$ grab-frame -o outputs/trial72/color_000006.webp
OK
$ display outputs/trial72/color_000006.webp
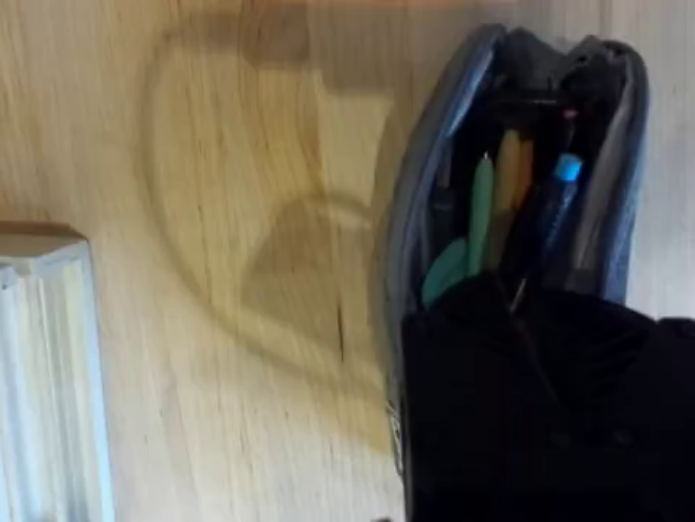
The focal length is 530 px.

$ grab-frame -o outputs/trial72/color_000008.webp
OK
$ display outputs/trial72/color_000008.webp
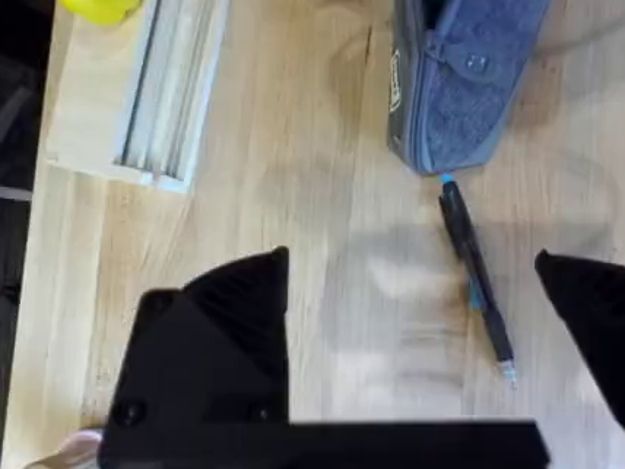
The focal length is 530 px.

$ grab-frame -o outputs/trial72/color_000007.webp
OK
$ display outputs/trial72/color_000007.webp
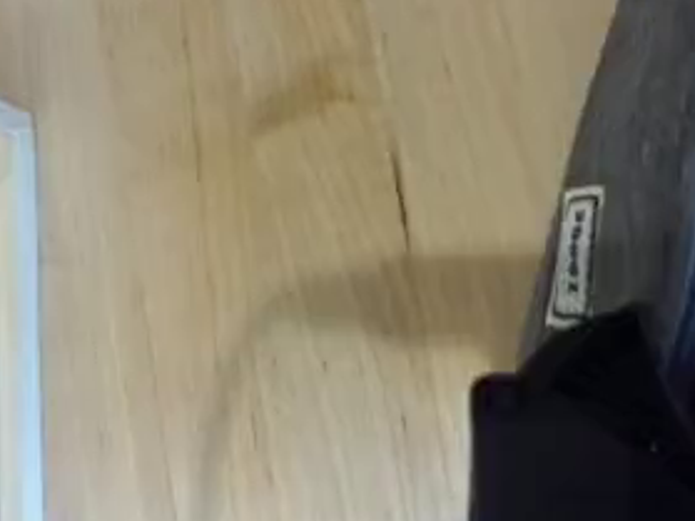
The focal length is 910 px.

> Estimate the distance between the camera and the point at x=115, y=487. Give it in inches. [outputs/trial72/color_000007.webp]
12.2
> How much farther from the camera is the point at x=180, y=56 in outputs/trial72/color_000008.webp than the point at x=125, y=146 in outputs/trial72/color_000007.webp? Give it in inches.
4.5
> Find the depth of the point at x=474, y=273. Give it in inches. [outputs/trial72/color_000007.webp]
11.2
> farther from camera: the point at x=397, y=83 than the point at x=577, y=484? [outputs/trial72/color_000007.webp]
yes
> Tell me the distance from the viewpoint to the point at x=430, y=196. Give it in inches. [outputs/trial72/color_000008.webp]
15.6
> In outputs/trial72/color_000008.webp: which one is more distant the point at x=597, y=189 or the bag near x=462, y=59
point at x=597, y=189
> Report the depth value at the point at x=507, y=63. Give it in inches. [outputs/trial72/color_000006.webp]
8.7
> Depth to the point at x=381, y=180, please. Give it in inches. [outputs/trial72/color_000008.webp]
16.0
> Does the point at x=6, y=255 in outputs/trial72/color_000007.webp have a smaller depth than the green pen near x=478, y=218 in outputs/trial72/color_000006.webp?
no
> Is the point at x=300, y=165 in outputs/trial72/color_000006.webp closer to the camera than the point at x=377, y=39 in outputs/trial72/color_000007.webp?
yes
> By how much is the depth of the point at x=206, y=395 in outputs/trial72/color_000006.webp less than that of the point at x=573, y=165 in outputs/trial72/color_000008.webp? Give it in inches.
2.9
